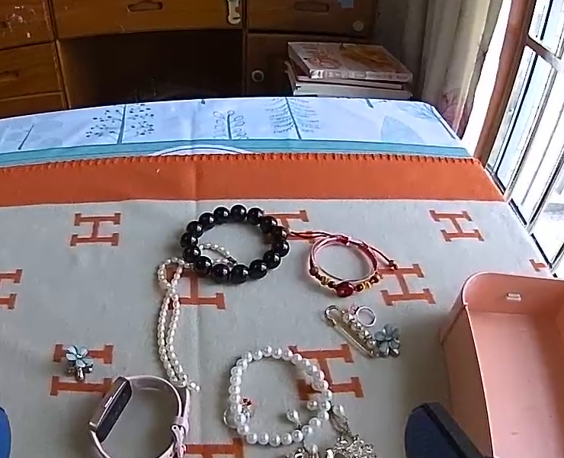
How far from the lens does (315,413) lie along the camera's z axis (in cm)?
29.6

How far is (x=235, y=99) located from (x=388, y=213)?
0.897ft

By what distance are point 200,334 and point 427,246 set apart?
225 millimetres

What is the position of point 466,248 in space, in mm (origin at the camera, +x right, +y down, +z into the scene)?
(180, 15, 430)

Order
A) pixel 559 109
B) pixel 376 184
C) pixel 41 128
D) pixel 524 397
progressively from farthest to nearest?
pixel 559 109, pixel 41 128, pixel 376 184, pixel 524 397

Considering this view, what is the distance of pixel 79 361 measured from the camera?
291mm

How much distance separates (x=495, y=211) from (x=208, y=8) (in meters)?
0.90

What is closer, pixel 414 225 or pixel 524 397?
pixel 524 397

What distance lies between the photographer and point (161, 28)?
110.0cm

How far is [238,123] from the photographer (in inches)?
22.07

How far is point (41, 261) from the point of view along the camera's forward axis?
371 millimetres

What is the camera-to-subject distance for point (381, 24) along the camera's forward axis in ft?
3.80

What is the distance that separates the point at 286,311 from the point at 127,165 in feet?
0.80

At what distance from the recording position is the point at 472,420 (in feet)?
0.89

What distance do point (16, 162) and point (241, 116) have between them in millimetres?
278

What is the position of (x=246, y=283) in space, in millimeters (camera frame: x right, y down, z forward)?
(-28, 43, 374)

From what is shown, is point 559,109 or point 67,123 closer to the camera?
point 67,123

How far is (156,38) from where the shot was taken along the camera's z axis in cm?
132.2

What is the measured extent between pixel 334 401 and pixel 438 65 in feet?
2.43

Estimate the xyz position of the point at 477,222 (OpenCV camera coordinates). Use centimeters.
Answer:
(20.5, -1.0, 46.0)

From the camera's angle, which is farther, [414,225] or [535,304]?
[414,225]

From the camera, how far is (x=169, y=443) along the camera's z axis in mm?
269

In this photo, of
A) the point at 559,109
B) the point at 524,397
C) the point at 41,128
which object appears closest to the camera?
the point at 524,397
